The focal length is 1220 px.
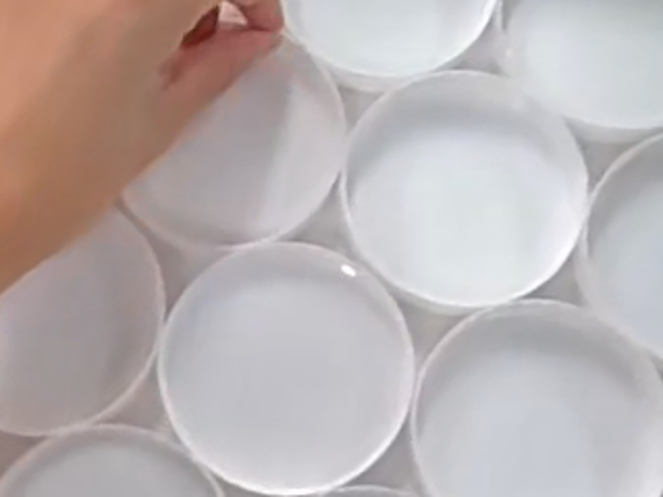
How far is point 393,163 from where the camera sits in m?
0.406

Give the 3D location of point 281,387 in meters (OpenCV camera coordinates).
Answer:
(-0.016, 0.043, 0.380)

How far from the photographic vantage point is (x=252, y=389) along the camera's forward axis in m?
0.379

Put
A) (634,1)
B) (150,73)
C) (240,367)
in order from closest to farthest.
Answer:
(150,73) → (240,367) → (634,1)

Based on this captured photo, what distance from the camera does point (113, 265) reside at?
15.14 inches

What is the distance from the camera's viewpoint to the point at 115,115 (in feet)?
1.121

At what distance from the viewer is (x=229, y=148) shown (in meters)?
0.403

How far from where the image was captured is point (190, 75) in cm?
39.3

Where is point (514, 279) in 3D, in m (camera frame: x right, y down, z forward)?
(0.058, 0.010, 0.400)

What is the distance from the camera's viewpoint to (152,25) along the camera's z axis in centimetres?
33.8

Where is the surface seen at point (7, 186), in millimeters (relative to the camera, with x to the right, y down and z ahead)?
(-89, -17, 329)

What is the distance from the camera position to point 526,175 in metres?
0.405

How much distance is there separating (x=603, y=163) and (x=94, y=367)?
17.8cm

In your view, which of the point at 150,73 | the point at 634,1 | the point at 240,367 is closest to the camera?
the point at 150,73

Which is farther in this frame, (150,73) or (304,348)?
(304,348)

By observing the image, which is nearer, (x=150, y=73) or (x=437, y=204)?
(x=150, y=73)

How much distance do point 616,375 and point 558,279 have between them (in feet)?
0.121

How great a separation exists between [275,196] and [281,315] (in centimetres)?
4.3

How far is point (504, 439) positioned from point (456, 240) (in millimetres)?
66

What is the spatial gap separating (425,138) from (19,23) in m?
0.141

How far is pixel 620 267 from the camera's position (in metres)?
0.410

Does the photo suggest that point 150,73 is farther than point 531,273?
No

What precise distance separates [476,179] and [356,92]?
0.164 feet
